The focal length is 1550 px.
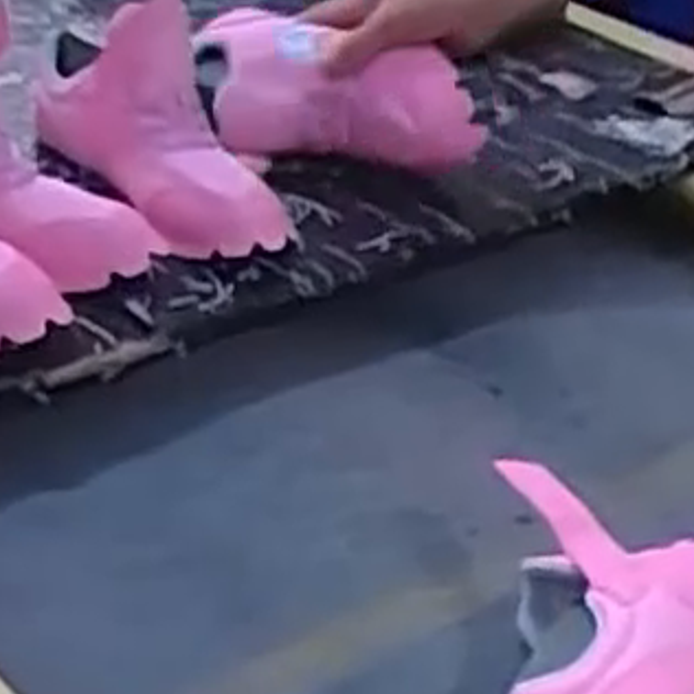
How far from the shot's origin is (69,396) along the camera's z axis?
963 mm

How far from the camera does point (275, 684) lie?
783mm

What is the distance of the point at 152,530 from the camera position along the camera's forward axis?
33.78 inches

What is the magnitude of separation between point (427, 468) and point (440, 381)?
10.0 cm

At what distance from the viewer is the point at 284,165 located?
118.2cm

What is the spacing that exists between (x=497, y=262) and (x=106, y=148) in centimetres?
29.8

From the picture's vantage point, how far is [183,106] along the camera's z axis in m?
1.051

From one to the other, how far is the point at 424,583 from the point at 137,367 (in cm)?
23.1

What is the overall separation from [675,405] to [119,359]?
378mm

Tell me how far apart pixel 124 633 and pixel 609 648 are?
0.795ft

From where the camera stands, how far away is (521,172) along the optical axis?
1221 millimetres

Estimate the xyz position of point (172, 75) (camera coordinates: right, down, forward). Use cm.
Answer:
(-11.8, -18.3, 103.8)

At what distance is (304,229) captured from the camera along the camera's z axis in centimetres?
111.5

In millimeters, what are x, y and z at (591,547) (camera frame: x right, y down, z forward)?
(123, 102, 794)

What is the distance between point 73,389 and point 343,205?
26.9 cm

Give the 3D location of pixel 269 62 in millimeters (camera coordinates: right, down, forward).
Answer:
(-61, -220, 1197)

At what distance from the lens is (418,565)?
0.906 m

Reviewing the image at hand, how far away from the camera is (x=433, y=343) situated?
107.5 centimetres
